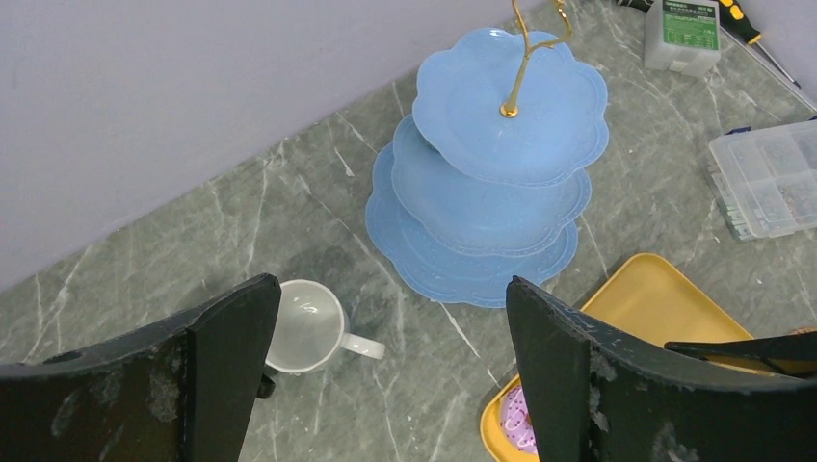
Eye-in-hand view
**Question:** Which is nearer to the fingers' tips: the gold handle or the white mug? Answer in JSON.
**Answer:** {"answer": "gold handle"}

